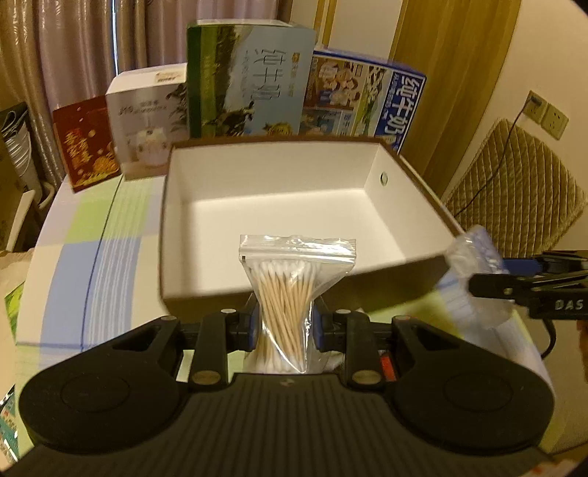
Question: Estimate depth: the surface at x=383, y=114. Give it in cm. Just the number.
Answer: 53.7

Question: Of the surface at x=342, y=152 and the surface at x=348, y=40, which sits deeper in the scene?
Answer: surface at x=348, y=40

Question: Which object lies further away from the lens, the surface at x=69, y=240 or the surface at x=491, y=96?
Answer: surface at x=491, y=96

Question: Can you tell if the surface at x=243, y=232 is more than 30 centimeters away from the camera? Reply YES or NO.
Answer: YES

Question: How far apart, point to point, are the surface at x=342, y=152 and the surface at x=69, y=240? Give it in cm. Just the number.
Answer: 47.7

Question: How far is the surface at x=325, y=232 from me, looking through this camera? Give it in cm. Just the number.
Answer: 42.9

